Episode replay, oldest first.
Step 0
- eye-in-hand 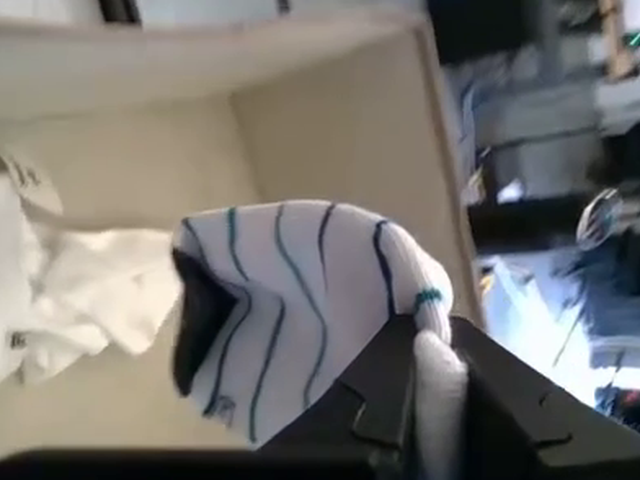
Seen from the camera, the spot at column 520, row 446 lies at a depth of 5.9 cm.
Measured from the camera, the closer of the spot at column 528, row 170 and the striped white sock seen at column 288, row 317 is the striped white sock seen at column 288, row 317.
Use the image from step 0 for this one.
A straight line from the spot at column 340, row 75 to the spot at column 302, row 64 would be 3.0 cm long.
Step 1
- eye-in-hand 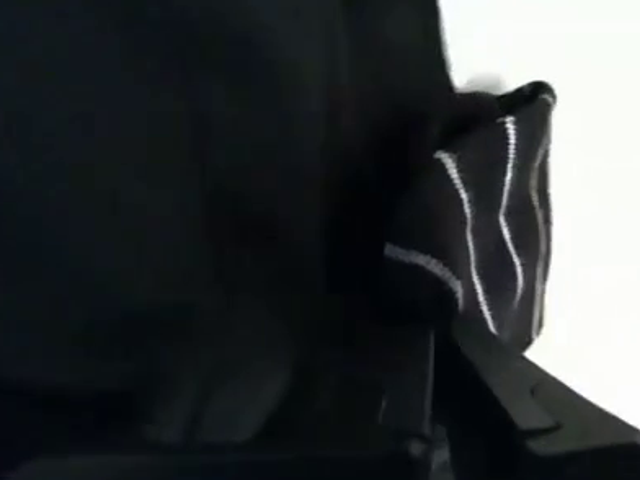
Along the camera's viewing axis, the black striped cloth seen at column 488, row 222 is 13.3 cm out.
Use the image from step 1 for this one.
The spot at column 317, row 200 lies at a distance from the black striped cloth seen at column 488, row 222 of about 4.5 cm.
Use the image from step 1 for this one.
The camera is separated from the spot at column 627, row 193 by 17.6 cm.
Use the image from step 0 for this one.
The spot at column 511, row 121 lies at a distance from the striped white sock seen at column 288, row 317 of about 349.8 cm.
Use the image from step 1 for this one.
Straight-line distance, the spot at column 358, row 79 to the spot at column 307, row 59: 1.4 cm.
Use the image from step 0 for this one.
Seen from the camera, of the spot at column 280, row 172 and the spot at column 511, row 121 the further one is the spot at column 511, row 121.
